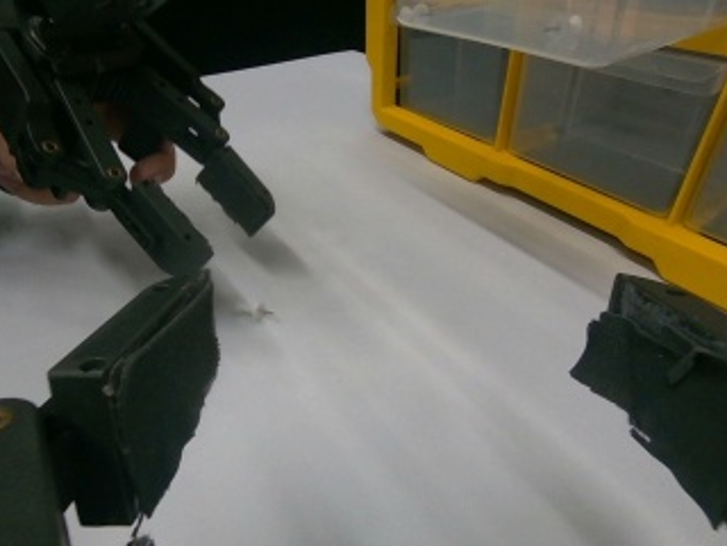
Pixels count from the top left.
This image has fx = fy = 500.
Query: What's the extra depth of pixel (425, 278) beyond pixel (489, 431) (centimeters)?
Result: 7.8 cm
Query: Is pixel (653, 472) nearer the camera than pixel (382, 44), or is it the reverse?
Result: Pixel (653, 472)
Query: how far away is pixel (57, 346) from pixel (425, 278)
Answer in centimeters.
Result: 18.4 cm
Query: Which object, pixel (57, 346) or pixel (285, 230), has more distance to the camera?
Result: Pixel (285, 230)
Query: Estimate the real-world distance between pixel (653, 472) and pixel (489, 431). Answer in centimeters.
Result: 5.7 cm
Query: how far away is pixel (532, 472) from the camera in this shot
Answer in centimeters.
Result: 17.5 cm
